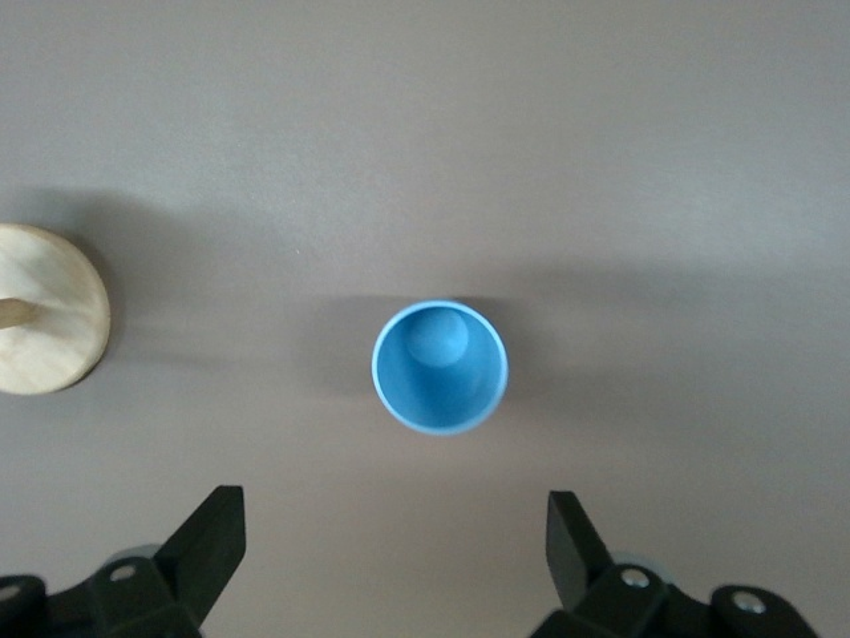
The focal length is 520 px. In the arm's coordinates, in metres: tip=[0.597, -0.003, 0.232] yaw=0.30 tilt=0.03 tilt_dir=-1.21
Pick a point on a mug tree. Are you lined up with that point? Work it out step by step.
Mug tree: pixel (51, 338)
Where the gripper would land: (415, 372)
Error right in the picture ≈ -0.275 m
Error up in the picture ≈ 0.032 m
Picture right, in the arm's axes = (cos(yaw), sin(yaw)) = (cos(0.30), sin(0.30)) = (0.955, 0.296)
Picture up, in the arm's axes = (-sin(yaw), cos(yaw)) = (-0.296, 0.955)
Move = error right · picture right + error up · picture up = -0.275 · (0.955, 0.296) + 0.032 · (-0.296, 0.955) = (-0.272, -0.051) m
Goal = tip + move = (0.597, -0.003) + (-0.272, -0.051) = (0.325, -0.054) m
Distance to move = √((-0.272)² + (-0.051)²) = 0.277 m
Lined up (within 0.02 m)? 0.277 ≥ 0.02, so no
